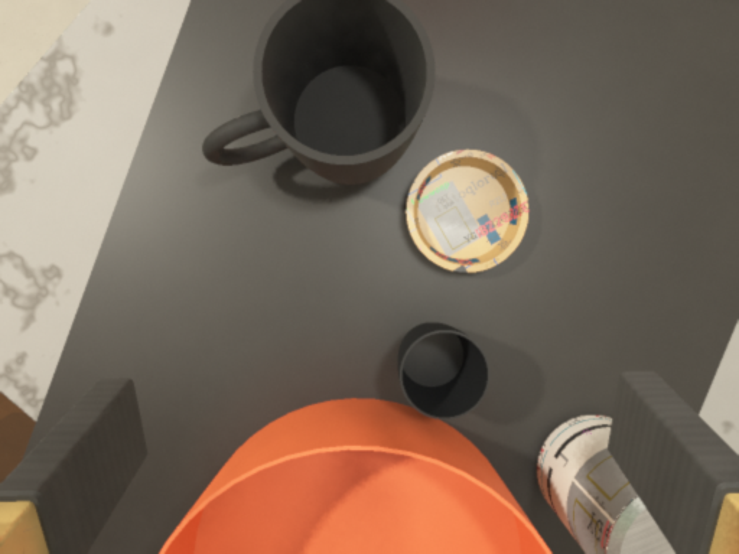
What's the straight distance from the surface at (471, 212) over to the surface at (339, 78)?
approx. 12 cm

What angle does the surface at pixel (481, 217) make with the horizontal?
approx. 0 degrees

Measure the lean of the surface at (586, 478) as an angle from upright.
approx. 0 degrees

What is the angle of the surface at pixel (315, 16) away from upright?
approx. 1 degree

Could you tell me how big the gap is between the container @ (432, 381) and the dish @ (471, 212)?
approx. 3 cm

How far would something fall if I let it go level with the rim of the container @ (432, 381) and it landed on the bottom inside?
approx. 6 cm

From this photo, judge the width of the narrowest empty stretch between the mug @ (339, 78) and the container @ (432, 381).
approx. 9 cm

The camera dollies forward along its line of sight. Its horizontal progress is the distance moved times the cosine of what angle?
approx. 88 degrees

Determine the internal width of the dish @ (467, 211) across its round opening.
approx. 7 cm

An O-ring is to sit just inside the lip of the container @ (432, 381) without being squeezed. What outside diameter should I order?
approx. 5 cm

